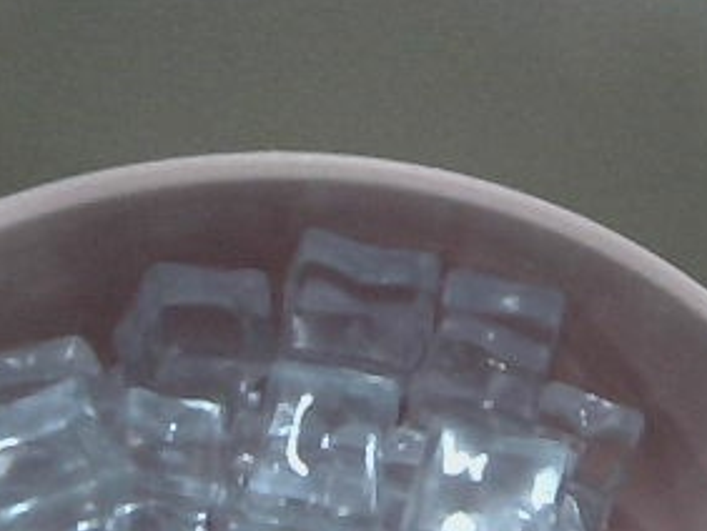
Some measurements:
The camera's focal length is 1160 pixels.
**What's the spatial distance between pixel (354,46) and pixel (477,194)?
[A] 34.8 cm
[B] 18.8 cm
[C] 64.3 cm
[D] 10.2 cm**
[D]

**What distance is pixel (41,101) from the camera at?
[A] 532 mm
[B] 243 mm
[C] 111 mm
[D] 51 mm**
[B]

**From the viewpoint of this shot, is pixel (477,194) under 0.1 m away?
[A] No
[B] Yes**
[A]

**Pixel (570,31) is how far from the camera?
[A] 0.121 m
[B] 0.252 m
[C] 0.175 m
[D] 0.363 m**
[B]

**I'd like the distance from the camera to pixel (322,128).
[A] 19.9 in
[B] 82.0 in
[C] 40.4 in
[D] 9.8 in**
[D]

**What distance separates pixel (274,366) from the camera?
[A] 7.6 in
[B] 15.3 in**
[A]

